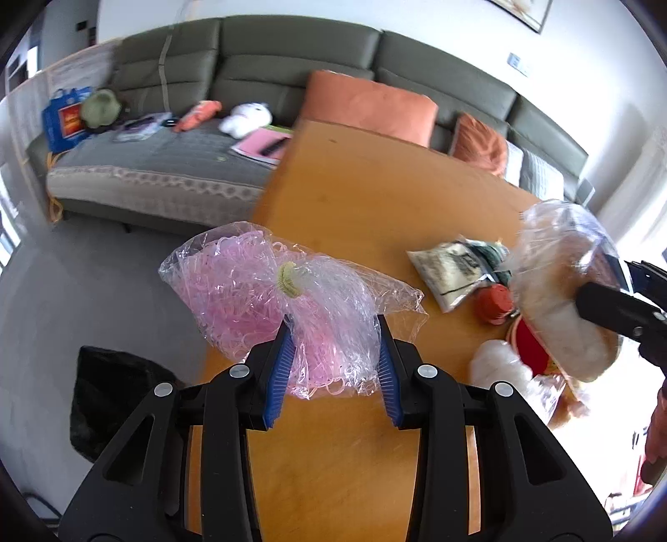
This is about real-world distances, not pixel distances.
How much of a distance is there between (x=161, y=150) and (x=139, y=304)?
58.7cm

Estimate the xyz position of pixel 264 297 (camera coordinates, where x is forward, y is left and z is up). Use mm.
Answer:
(117, 33, -15)

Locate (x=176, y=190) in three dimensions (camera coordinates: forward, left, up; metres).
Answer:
(0.639, 0.476, 0.228)

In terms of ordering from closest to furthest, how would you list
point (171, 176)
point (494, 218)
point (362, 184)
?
point (362, 184) < point (494, 218) < point (171, 176)

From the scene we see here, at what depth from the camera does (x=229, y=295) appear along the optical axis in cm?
12.0

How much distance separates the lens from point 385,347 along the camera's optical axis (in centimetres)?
9.6

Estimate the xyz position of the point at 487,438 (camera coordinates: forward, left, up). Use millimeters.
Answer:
(54, -45, -51)

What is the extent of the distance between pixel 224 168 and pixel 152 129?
53.2 centimetres

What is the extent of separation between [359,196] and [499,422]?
0.968 ft

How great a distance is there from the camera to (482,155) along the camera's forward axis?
892 millimetres

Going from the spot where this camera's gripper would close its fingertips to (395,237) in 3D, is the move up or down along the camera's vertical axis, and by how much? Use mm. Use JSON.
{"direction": "up", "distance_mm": 68}

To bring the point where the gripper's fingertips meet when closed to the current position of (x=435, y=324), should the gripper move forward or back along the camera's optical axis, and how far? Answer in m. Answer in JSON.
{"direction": "forward", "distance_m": 0.093}

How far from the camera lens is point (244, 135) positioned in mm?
817

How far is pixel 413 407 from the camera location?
0.065m

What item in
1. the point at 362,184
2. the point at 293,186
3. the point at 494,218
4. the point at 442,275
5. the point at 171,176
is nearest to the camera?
the point at 442,275

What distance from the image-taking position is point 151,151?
70.4 centimetres

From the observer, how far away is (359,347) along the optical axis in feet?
0.364

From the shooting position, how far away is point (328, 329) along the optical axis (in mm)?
111

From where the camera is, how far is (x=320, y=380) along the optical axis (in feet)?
0.361

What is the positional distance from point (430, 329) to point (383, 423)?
97 mm

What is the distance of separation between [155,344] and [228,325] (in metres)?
0.858

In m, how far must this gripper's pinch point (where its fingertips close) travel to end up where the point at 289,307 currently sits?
0.032

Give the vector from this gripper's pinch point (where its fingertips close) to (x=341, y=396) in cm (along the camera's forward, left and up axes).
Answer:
(3.4, -0.5, -5.6)

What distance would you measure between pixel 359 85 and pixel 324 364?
102.5 cm

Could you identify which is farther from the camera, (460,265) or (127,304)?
(127,304)

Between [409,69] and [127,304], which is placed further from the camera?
[409,69]

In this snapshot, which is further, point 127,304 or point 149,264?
point 149,264
